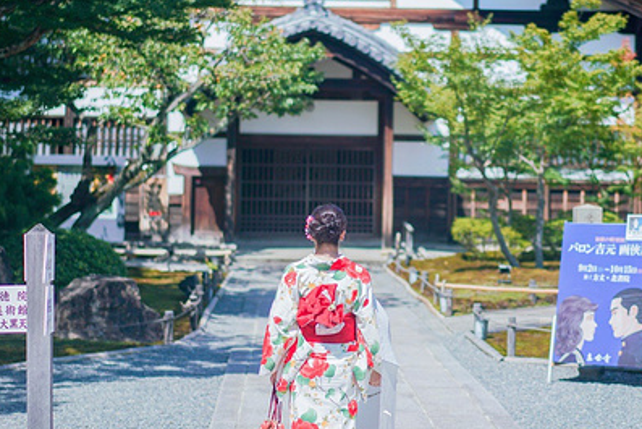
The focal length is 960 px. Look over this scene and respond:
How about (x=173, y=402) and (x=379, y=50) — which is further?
(x=379, y=50)

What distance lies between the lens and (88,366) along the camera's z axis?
10.9 metres

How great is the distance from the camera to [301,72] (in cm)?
1916

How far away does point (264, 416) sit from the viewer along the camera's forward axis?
8549 mm

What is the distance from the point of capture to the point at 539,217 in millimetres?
18044

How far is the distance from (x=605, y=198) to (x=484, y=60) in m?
4.20

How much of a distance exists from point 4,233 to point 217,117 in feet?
19.0

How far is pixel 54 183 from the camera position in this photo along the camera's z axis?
1638 cm

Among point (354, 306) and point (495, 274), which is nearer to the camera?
point (354, 306)

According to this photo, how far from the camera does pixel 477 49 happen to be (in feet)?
54.1

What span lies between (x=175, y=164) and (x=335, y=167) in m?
3.69

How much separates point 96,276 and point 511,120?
7.72 meters

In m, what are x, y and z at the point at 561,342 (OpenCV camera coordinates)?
(2.51, 1.33, 9.93)

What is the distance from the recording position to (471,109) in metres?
16.7

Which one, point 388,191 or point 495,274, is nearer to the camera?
point 495,274

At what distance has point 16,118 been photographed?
12.3 m

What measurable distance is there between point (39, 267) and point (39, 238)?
0.17m

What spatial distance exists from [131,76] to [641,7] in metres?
10.8

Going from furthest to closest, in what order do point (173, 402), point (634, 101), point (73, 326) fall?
1. point (634, 101)
2. point (73, 326)
3. point (173, 402)

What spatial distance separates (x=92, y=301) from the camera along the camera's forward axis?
41.1ft

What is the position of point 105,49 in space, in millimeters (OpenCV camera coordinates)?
(-3635, -2796, 16230)

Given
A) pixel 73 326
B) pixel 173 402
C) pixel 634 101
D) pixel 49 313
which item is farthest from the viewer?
pixel 634 101

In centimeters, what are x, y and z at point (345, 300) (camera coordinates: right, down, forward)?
(15, 51, 573)
